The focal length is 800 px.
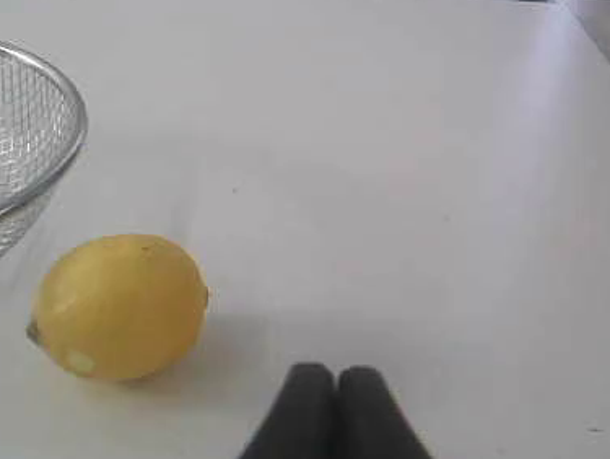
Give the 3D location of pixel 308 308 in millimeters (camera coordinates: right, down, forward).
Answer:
(2, 35, 360)

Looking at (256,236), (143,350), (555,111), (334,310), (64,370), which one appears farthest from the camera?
(555,111)

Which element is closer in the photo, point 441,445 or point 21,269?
point 441,445

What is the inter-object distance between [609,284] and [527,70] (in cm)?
24.0

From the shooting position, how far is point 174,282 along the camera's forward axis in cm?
29.3

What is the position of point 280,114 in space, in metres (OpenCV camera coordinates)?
(-0.015, -0.072, 0.505)

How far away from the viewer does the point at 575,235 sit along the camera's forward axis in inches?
16.31

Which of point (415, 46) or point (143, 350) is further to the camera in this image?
point (415, 46)

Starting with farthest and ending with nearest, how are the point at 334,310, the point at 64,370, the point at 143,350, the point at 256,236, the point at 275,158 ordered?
the point at 275,158
the point at 256,236
the point at 334,310
the point at 64,370
the point at 143,350

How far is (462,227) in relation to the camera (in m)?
0.415

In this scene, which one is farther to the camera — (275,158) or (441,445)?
(275,158)

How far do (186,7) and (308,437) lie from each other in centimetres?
58.9

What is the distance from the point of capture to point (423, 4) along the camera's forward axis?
674 mm

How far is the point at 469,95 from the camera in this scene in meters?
0.540

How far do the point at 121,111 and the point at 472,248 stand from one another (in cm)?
23.6

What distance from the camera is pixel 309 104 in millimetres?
516

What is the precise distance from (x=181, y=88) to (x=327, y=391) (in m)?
0.441

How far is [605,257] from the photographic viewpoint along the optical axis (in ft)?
1.313

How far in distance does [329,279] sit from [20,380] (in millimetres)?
139

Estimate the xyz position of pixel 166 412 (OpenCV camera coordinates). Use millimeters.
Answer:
(-52, 70, 310)

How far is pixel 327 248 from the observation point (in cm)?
39.6

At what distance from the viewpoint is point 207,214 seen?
41.5 cm

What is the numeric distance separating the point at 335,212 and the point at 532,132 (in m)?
0.159
